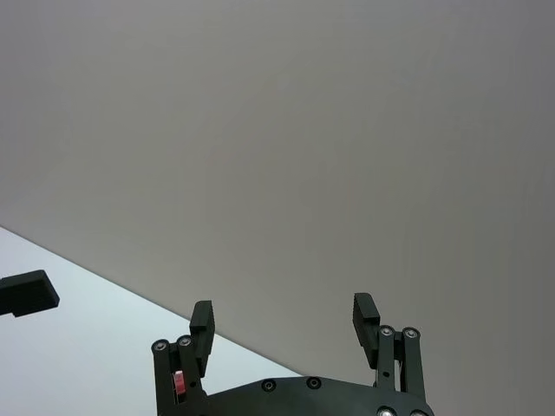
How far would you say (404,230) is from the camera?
0.969 ft

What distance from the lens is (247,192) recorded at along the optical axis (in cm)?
36.8

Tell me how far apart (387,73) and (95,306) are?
454mm

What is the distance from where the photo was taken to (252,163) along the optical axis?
35.5cm

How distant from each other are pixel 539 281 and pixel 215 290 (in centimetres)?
33.1

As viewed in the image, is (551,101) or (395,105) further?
(395,105)

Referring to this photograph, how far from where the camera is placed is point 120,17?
1.283 ft

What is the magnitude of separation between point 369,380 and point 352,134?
0.25 meters

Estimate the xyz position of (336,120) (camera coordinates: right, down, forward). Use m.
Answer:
(0.053, -0.078, 0.300)

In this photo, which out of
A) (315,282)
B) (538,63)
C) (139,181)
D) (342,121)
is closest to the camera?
(538,63)

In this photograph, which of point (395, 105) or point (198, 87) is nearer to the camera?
point (395, 105)

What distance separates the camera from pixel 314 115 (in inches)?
12.15

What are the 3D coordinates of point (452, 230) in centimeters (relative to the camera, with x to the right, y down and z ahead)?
(14.4, 1.8, 27.6)

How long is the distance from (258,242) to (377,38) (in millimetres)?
227

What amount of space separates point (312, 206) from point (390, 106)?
0.379ft

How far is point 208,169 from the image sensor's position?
38.7 cm

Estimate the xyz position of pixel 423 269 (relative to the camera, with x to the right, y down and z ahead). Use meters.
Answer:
(0.129, 0.054, 0.296)

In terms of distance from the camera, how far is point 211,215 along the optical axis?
403 millimetres

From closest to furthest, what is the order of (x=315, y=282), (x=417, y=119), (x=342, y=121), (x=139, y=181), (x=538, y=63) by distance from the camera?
(x=538, y=63)
(x=417, y=119)
(x=342, y=121)
(x=315, y=282)
(x=139, y=181)

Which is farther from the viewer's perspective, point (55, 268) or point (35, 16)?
point (55, 268)

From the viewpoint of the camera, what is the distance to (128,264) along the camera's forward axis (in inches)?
20.05

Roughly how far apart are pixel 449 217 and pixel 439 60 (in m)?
0.12

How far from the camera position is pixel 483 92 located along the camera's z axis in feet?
0.79
